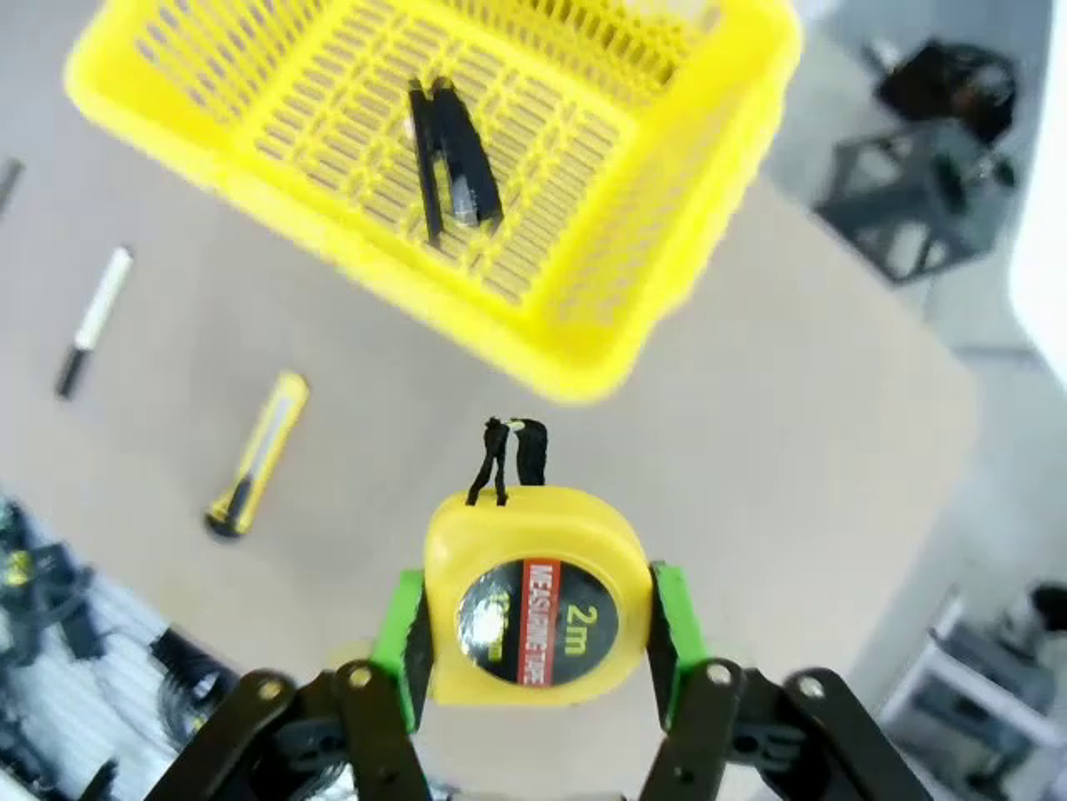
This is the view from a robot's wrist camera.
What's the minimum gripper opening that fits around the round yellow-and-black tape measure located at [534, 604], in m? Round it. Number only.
0.05
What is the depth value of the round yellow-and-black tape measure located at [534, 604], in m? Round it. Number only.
0.13
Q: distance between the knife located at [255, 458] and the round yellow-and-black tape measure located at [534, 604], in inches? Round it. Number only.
15
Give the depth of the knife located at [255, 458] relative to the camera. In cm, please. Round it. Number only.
43
